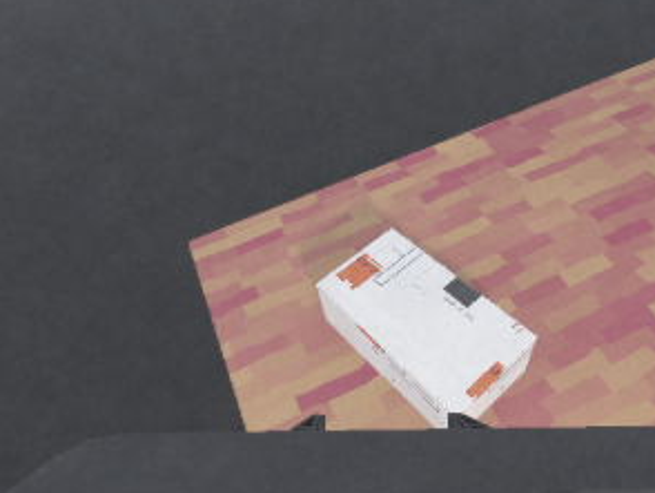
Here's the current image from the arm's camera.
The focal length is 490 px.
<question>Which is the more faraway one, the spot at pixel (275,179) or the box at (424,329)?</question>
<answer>The spot at pixel (275,179)</answer>
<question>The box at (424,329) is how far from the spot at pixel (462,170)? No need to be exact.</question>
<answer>24 cm</answer>
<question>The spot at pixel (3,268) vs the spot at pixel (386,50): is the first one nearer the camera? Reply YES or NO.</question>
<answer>YES</answer>
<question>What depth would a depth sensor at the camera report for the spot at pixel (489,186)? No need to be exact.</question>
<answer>51 cm</answer>
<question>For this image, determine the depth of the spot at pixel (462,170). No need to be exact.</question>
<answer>53 cm</answer>
